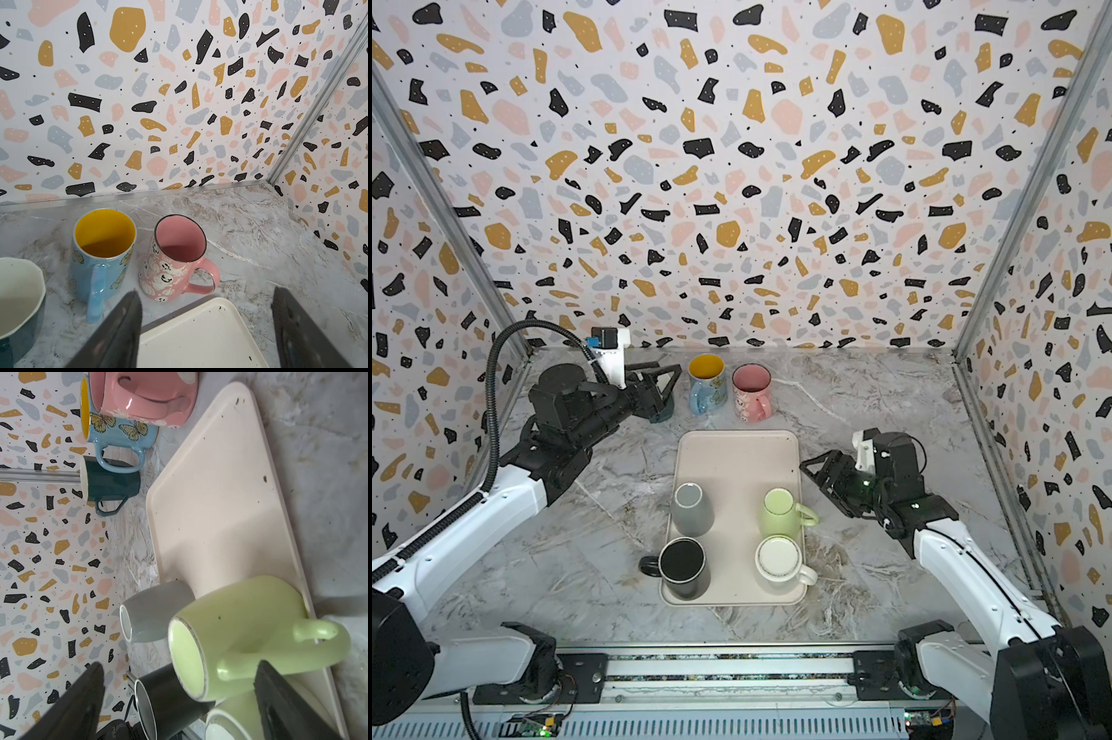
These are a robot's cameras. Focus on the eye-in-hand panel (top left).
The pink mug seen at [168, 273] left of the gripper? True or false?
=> true
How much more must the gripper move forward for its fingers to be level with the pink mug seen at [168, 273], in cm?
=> 18.9cm
